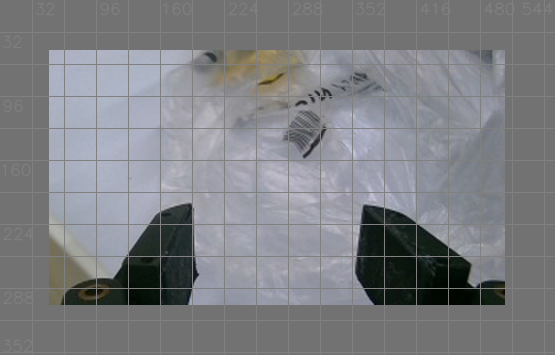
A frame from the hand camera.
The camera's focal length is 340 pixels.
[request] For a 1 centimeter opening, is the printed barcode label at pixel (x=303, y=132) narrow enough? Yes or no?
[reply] no
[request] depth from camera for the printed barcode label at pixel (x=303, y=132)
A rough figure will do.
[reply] 26 centimeters
